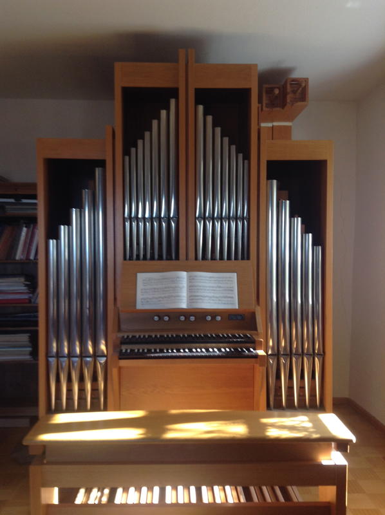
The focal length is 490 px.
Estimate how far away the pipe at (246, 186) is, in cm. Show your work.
Edge pixels: (245, 160), (245, 219)
True size ≈ 37.5 cm
Apparent size = 219 - 160 = 59 px
Depth = focal length · true size / apparent size = 490 · 37.5 / 59 = 311.4 cm
